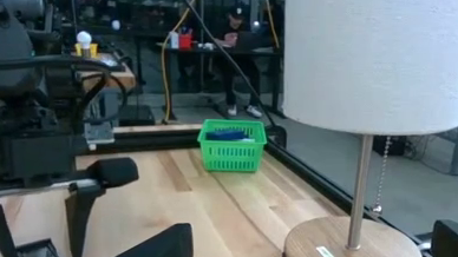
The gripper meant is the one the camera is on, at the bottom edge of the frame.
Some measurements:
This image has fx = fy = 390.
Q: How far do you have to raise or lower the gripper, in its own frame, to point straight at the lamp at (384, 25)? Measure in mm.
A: 63 mm up
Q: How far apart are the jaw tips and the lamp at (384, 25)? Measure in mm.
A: about 194 mm
